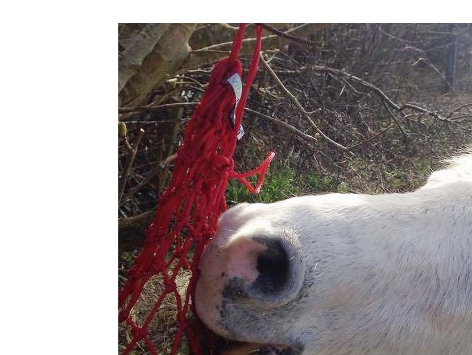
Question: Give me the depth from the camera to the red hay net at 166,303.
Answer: 1.23 meters or so.

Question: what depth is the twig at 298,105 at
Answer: Maybe 1.63 meters.

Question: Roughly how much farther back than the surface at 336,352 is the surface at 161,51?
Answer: By about 0.17 meters.

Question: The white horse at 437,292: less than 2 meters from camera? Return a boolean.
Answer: True

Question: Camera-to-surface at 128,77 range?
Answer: The depth is 1.27 meters.

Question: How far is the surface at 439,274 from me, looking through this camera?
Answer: 1.12 meters, roughly.

